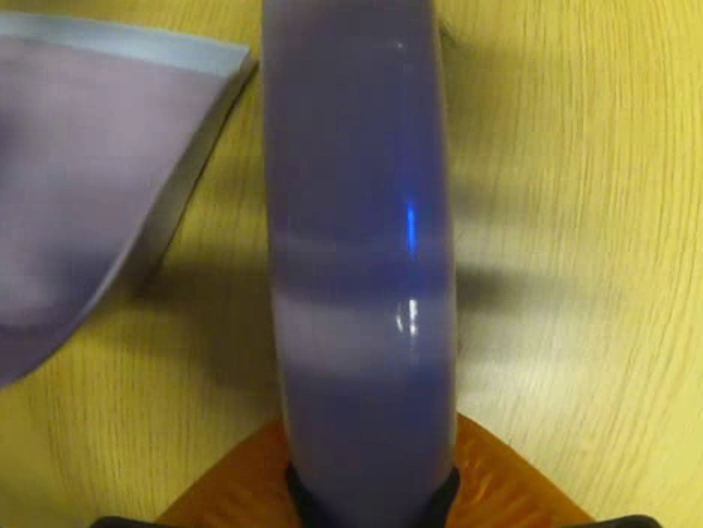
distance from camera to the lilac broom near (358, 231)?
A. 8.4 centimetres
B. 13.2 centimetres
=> A
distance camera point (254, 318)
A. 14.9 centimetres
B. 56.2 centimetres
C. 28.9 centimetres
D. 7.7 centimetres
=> A
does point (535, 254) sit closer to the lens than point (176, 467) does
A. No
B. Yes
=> B
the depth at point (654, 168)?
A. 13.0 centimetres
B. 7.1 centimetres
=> A
